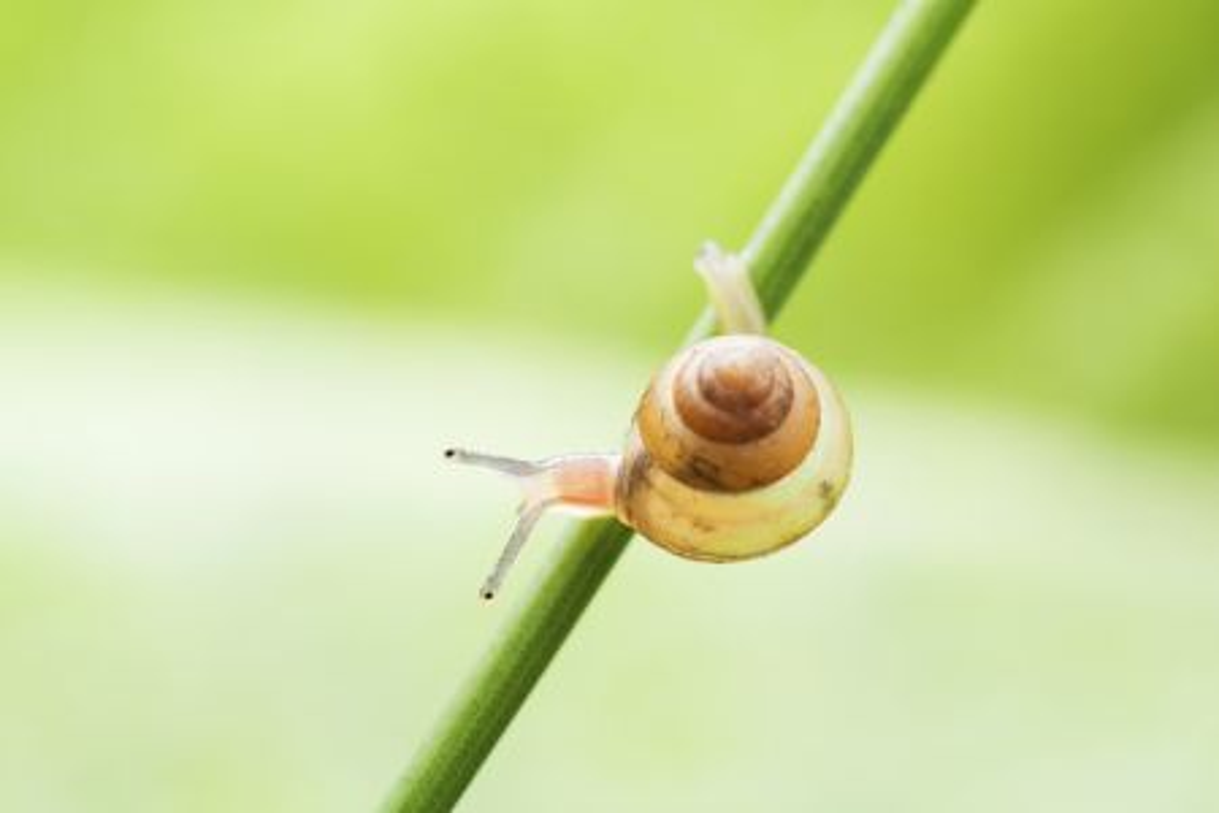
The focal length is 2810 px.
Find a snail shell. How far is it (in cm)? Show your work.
Position in the image: (735, 451)
Opposite edges: (632, 527), (827, 380)
Apparent size = √((827 − 632)² + (527 − 380)²) = 244 px
Actual size ≈ 1.2 cm
Depth = focal length × actual size ÷ apparent size = 2810 × 1.2 ÷ 244 = 13.8 cm
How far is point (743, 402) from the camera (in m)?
0.140
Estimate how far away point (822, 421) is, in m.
0.146
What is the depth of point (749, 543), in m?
0.148
